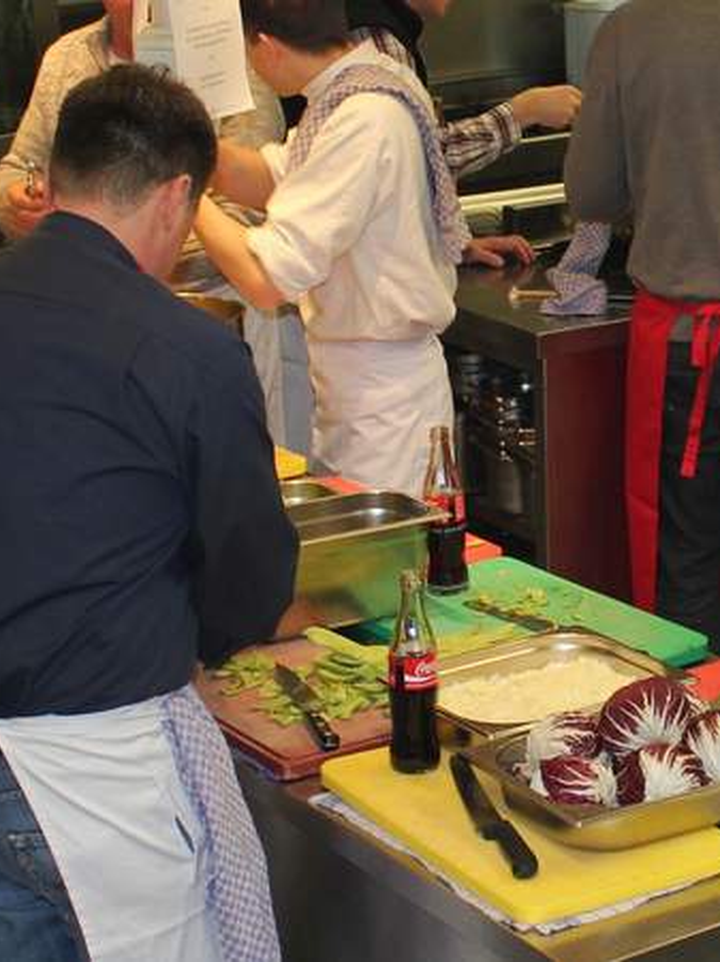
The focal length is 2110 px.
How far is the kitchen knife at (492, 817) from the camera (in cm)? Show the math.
Edges: (449, 758), (533, 878)
Physical span parallel to the image plane: about 16.8 cm
Span in pixels = sqrt((533 - 449)^2 + (878 - 758)^2) = 146 px
Depth = focal length * physical span / span in pixels = 2110 * 16.8 / 146 = 242.8 cm
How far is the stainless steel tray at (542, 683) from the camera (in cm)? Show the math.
Edges: (440, 719), (661, 662)
Physical span parallel to the image plane: about 31.7 cm
Span in pixels = sqrt((661 - 440)^2 + (719 - 662)^2) = 228 px
Depth = focal length * physical span / span in pixels = 2110 * 31.7 / 228 = 293.4 cm
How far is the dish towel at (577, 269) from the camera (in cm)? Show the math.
Edges: (578, 222), (578, 316)
Physical span parallel to the image plane: about 21.9 cm
Span in pixels = 316 - 222 = 94 px
Depth = focal length * physical span / span in pixels = 2110 * 21.9 / 94 = 491.6 cm
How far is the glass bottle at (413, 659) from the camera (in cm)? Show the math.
Edges: (410, 571), (415, 773)
Physical span parallel to the image plane: about 25.1 cm
Span in pixels = sqrt((415 - 410)^2 + (773 - 571)^2) = 202 px
Depth = focal length * physical span / span in pixels = 2110 * 25.1 / 202 = 262.2 cm
